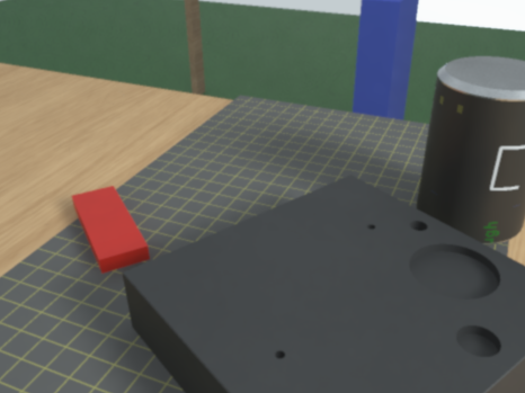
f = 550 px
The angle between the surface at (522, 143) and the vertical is 0 degrees.
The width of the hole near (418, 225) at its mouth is 0.011 m.
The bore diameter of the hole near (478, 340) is 0.019 m.
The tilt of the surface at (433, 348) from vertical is 90 degrees.
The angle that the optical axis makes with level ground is 31 degrees.
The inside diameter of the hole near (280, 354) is 0.005 m.
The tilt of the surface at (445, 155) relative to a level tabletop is 90 degrees.
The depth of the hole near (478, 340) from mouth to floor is 0.005 m.
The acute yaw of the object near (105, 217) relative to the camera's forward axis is 27 degrees.
